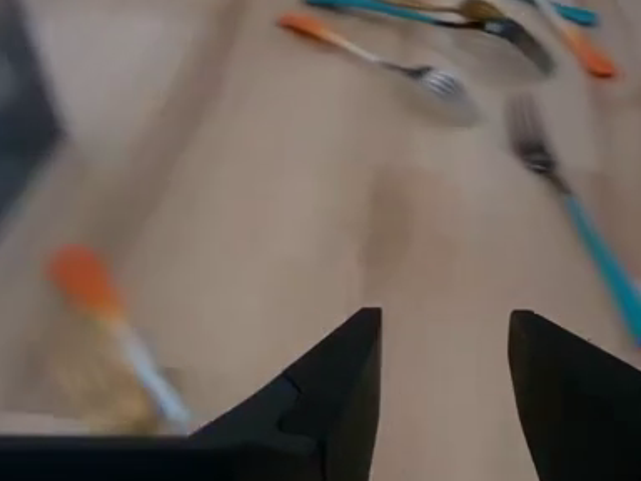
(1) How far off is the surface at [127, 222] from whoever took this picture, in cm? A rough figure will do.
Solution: 29cm, roughly.
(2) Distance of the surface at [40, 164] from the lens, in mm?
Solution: The depth is 317mm.
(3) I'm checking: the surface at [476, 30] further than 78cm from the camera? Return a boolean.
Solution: false
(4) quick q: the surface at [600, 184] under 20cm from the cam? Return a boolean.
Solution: false
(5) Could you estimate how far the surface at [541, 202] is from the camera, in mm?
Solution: Maybe 292mm.
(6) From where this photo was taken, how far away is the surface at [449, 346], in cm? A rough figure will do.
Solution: Maybe 24cm.
